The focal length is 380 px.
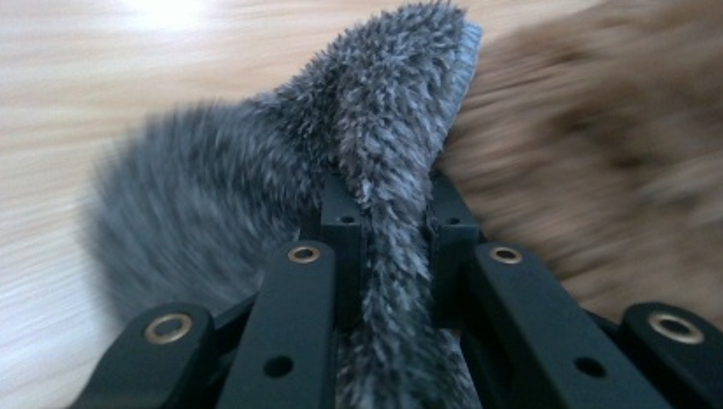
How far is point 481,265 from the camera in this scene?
73 millimetres

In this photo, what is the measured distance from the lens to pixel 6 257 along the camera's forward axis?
0.135 metres

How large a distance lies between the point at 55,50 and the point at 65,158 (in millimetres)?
58

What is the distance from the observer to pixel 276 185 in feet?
0.410

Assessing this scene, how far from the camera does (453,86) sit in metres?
0.103

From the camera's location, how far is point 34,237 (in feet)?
0.462

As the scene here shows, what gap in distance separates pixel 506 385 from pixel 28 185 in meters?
0.180

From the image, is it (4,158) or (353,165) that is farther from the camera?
(4,158)

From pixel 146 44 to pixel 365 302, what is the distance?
185 millimetres

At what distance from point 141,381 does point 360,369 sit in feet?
0.146

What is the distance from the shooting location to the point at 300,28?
23.6 centimetres

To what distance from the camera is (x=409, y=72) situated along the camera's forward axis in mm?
101

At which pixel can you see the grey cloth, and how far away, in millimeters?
(374, 143), 94 millimeters

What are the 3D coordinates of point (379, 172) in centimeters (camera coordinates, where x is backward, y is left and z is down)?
(-9.2, -0.4, -0.8)

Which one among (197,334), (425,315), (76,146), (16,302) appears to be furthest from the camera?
(76,146)

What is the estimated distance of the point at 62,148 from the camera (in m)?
0.157

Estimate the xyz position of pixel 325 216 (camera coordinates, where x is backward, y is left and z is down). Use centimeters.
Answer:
(-8.6, 0.8, 0.3)

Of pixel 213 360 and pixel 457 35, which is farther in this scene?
pixel 457 35
